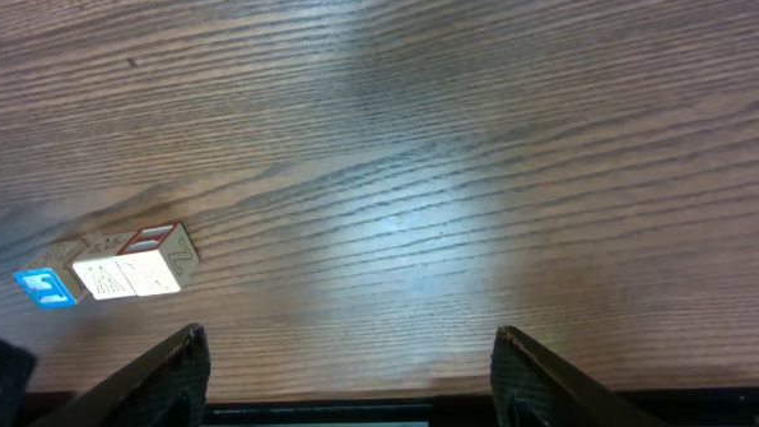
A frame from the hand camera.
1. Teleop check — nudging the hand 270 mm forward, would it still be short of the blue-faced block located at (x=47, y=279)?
no
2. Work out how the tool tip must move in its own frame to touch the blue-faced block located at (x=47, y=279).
left: 187 mm, down: 81 mm, forward: 136 mm
